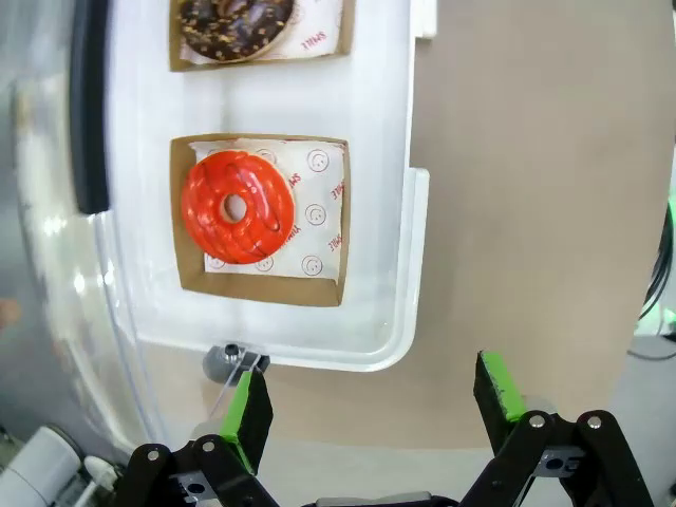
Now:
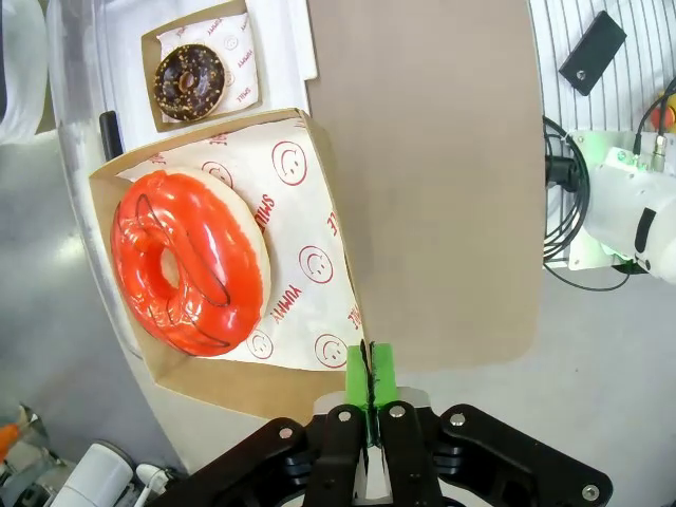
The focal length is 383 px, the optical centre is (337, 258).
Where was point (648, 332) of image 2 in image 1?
[646, 393]
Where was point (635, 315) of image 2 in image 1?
[638, 375]
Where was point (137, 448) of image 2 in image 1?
[87, 438]
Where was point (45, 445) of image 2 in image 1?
out of view
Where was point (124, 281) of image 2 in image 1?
moved
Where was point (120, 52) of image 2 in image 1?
out of view
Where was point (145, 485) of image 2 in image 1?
[92, 478]
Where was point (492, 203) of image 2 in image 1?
[607, 256]
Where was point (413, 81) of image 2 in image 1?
[552, 79]
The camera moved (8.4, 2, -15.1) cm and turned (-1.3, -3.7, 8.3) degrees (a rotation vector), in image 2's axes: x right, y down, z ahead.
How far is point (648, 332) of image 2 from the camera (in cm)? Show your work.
Same point in image 1: (646, 393)
Lens distortion: too large to triangulate
Estimated depth ≈ 112.4 cm
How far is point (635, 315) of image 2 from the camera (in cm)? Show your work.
Same point in image 1: (638, 375)
Lens distortion: too large to triangulate
Estimated depth ≈ 109.8 cm
